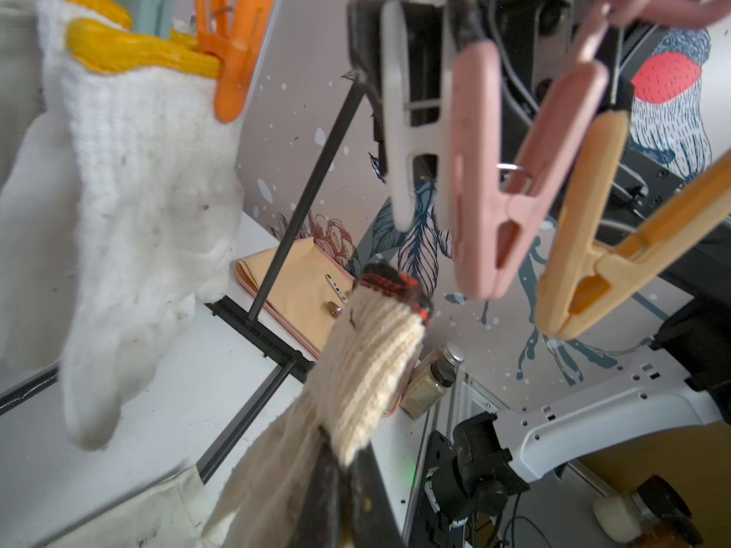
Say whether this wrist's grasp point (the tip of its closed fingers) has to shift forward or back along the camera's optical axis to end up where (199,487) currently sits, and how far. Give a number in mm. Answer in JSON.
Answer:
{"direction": "forward", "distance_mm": 202}

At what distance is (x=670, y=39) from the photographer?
0.48 metres

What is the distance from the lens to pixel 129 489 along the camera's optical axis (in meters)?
0.28

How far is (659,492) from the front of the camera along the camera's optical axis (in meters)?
0.59

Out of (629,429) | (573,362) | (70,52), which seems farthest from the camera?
(573,362)

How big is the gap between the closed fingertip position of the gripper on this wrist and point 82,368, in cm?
10.3

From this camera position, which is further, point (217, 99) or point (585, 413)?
point (585, 413)

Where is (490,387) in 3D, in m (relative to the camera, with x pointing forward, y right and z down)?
(0.756, 0.290, 0.248)

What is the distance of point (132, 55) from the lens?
3.35 inches

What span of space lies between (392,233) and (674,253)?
2.063 ft

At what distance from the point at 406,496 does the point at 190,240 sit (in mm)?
460

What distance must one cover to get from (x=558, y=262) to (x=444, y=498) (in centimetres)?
45.6

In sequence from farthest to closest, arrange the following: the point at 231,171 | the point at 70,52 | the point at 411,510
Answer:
the point at 411,510
the point at 231,171
the point at 70,52

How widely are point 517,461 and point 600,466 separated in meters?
0.53

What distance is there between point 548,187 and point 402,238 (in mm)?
630

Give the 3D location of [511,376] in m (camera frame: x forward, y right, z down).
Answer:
(0.730, 0.326, 0.214)

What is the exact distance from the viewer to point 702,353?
32.4cm

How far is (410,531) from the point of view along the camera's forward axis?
41.6cm

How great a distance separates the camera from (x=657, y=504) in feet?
1.93

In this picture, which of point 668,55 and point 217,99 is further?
point 668,55

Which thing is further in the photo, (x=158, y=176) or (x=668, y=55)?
(x=668, y=55)

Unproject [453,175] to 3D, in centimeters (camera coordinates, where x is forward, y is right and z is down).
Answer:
(8.1, 2.2, -2.4)

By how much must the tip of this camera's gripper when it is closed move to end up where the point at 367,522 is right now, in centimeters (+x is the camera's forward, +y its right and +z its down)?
(-3.4, 0.8, -0.3)

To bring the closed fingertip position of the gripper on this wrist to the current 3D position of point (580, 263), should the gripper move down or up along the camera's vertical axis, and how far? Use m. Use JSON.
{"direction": "up", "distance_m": 0.051}

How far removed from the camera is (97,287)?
0.11 m

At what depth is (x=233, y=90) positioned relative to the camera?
115 mm

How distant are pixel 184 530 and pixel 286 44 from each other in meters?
0.78
